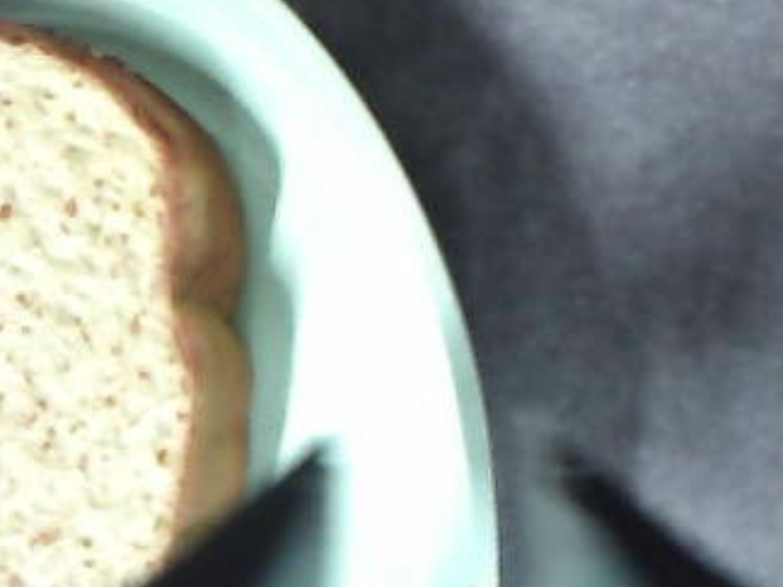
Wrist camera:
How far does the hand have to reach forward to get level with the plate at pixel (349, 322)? The plate at pixel (349, 322) is 36 millimeters ahead.
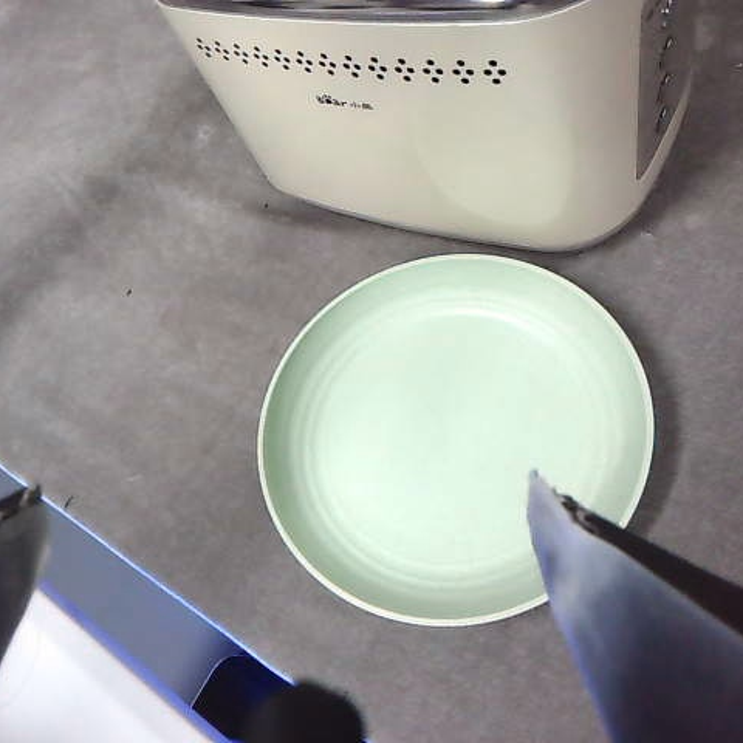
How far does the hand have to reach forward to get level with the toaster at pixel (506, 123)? The toaster at pixel (506, 123) is 208 millimeters ahead.
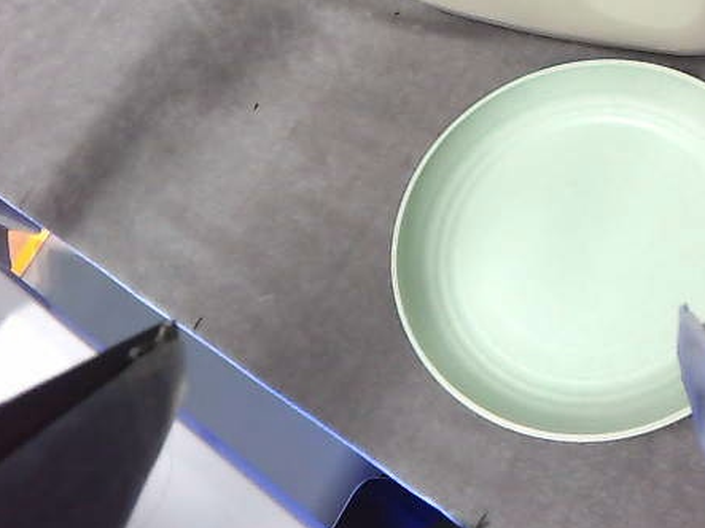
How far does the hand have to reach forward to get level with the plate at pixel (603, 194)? The plate at pixel (603, 194) is 243 millimeters ahead.
